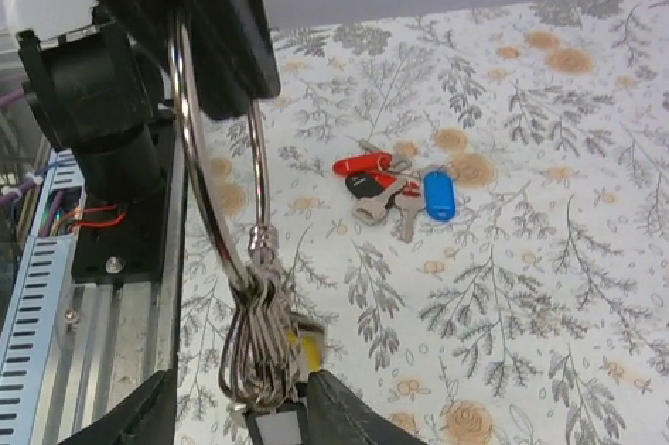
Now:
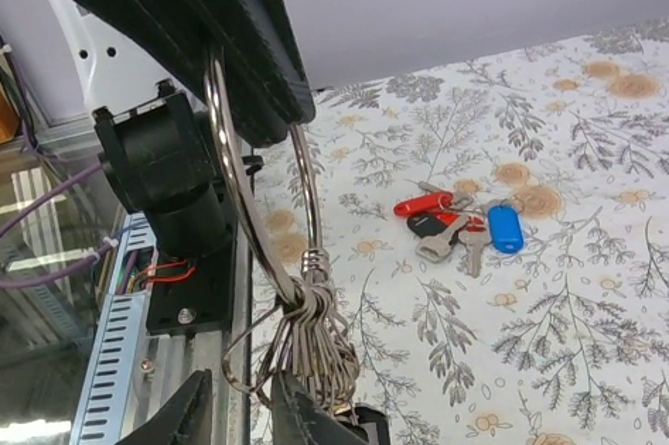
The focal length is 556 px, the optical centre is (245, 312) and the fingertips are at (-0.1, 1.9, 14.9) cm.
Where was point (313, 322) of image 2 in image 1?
[264, 307]
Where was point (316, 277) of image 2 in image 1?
[263, 256]
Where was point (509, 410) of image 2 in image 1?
[430, 376]
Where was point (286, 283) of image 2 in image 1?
[241, 271]
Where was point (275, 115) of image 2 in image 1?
[238, 89]
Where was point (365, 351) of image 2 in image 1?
[296, 311]
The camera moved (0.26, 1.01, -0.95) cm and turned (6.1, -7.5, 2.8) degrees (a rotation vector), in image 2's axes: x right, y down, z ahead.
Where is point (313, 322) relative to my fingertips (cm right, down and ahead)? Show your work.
In image 1: (264, 307)
Lens distortion: small
With the camera's turn undone = (264, 307) rotated by (-6.1, 7.5, -2.8) degrees = (339, 364)
Shift in y = 364 - 322 = 42 px
Pixels from centre = 364 - 312 = 52 px
Depth = (focal length * move down - pixels from centre * move ahead) / shift = (556 * 1.01 - 52 * (-0.95)) / 42 = (561.56 - (-49.4)) / 42 = 610.96 / 42 = 14.5 cm
Right of the camera = (x - centre x) * depth / focal length = (313 - 245) * 14.5 / 556 = 1.8 cm
Down from the camera = (y - centre y) * depth / focal length = (322 - 312) * 14.5 / 556 = 0.3 cm
Offset = (right, down, depth) - fingertips = (1.8, 0.3, 14.5) - (-0.1, 1.9, 14.9) = (1.9, -1.6, -0.4) cm
Would the fingertips close on that exact spot? maybe
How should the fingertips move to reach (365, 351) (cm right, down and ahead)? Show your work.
In image 1: (296, 311)
Lens distortion: small
With the camera's turn undone = (296, 311) rotated by (-6.1, 7.5, -2.8) degrees = (373, 367)
Shift in y = 367 - 351 = 16 px
Pixels from centre = 367 - 312 = 55 px
Depth = (focal length * move down - pixels from centre * move ahead) / shift = (556 * 1.01 - 55 * (-0.95)) / 16 = (561.56 - (-52.25)) / 16 = 613.81 / 16 = 38.4 cm
Right of the camera = (x - centre x) * depth / focal length = (365 - 245) * 38.4 / 556 = 8.3 cm
Down from the camera = (y - centre y) * depth / focal length = (351 - 312) * 38.4 / 556 = 2.7 cm
Offset = (right, down, depth) - fingertips = (8.3, 2.7, 38.4) - (-0.1, 1.9, 14.9) = (8.4, 0.8, 23.5) cm
Would the fingertips close on that exact spot? no
